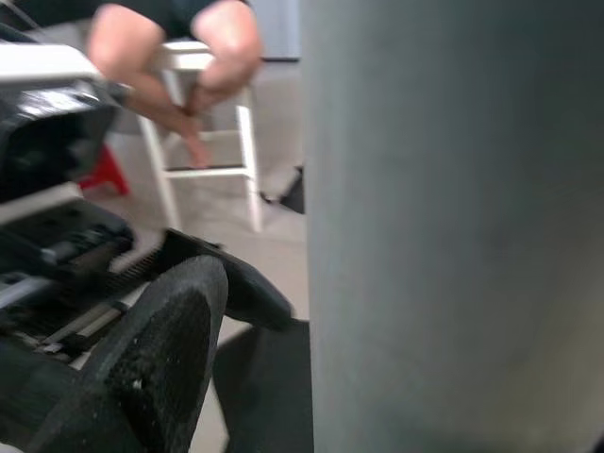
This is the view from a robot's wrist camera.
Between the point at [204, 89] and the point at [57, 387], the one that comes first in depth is the point at [57, 387].
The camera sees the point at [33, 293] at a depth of 12 cm.
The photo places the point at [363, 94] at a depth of 5 cm.
